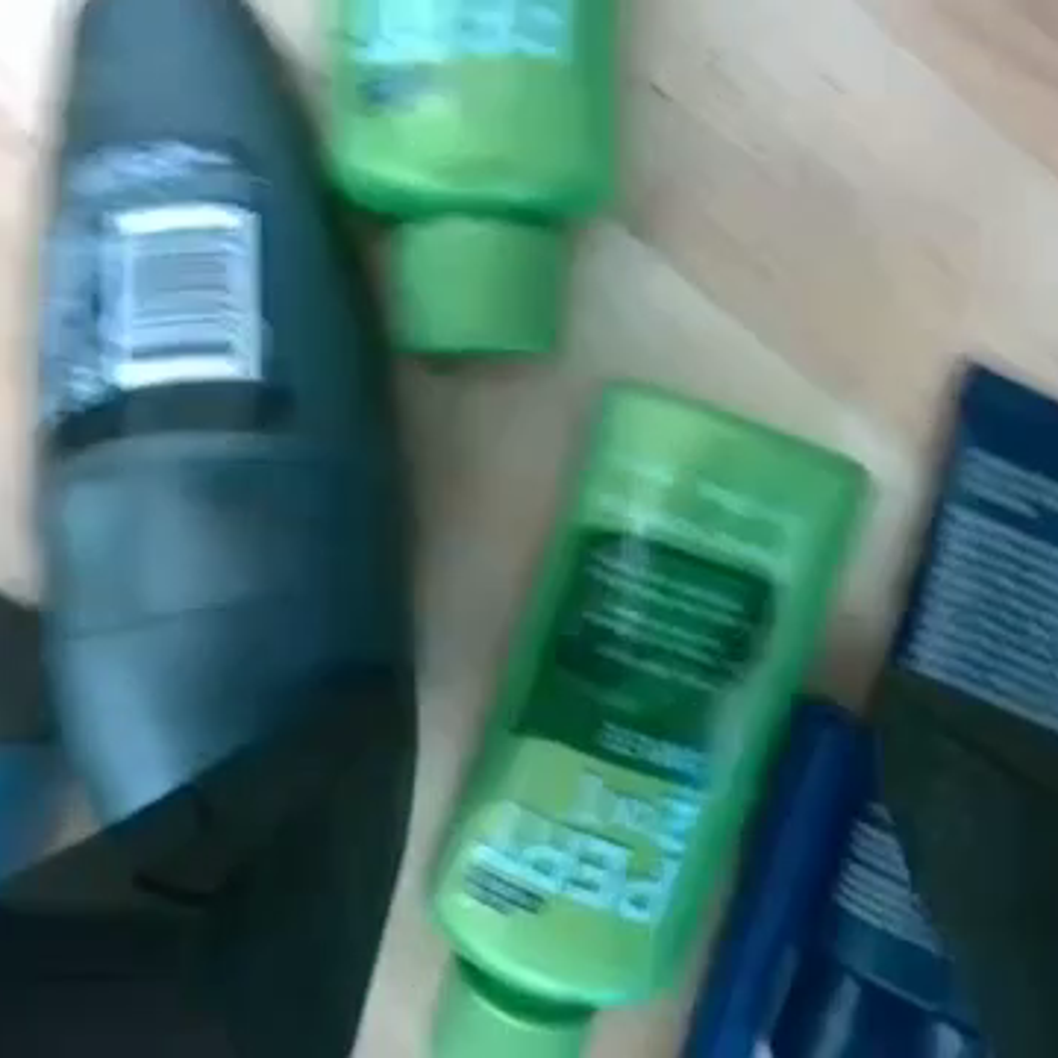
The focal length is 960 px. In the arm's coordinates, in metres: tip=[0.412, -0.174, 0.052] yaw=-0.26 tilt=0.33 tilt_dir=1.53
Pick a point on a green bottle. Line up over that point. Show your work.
Green bottle: pixel (630, 709)
Where the gripper would land: (650, 687)
Offset right in the image ≈ -0.002 m
Offset up in the image ≈ -0.003 m
Image right, in the arm's axes = (cos(yaw), sin(yaw)) = (cos(-0.26), sin(-0.26)) = (0.966, -0.257)
Image up, in the arm's axes = (-sin(yaw), cos(yaw)) = (0.257, 0.966)
Move = offset right · image right + offset up · image up = -0.002 · (0.966, -0.257) + (-0.003) · (0.257, 0.966) = (-0.003, -0.002) m
Target = tip + move = (0.412, -0.174) + (-0.003, -0.002) = (0.409, -0.176) m
Distance to move = √((-0.003)² + (-0.002)²) = 0.004 m
Lined up already (within 0.02 m)? 0.004 < 0.02, so yes
